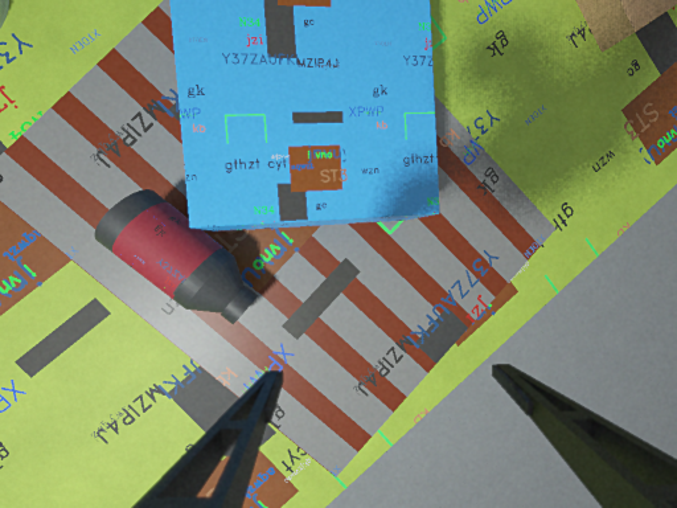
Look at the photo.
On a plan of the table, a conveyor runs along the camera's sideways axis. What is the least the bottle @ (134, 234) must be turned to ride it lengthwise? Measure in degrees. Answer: 41°
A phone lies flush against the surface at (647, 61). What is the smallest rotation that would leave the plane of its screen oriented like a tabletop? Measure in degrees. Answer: 0°
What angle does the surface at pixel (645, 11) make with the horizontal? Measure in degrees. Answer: 0°
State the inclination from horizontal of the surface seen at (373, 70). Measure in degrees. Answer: 0°
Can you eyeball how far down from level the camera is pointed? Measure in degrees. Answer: 82°
